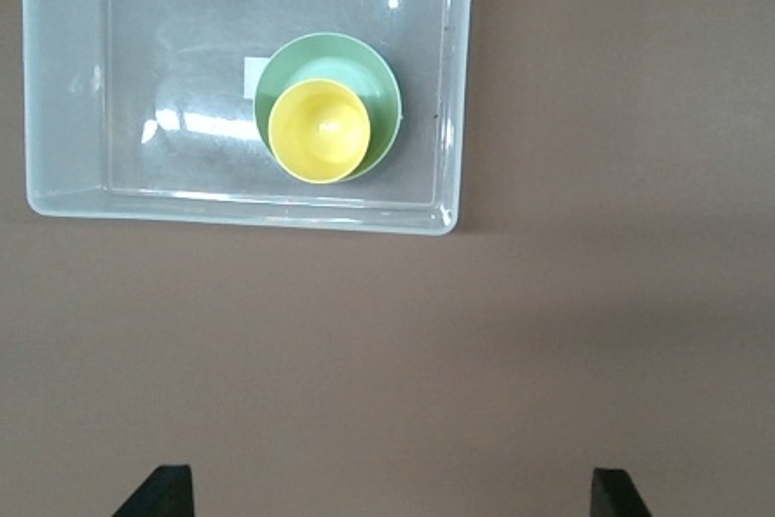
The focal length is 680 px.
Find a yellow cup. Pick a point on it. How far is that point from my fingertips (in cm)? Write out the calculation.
Where the fingertips would meet: pixel (392, 509), depth ≈ 16.4 cm
Yellow cup: pixel (318, 131), depth ≈ 53.1 cm
Ahead = object depth − fingertip depth = 53.1 − 16.4 = 36.7 cm
Right of the fingertips ≈ -8.1 cm
Down from the fingertips ≈ -15.8 cm
Total distance = √(ahead² + right² + down²) = √(36.7² + (-8.1)² + (-15.8)²) = 40.8 cm
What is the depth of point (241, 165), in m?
0.60
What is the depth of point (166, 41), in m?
0.58
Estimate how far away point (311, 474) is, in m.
0.64
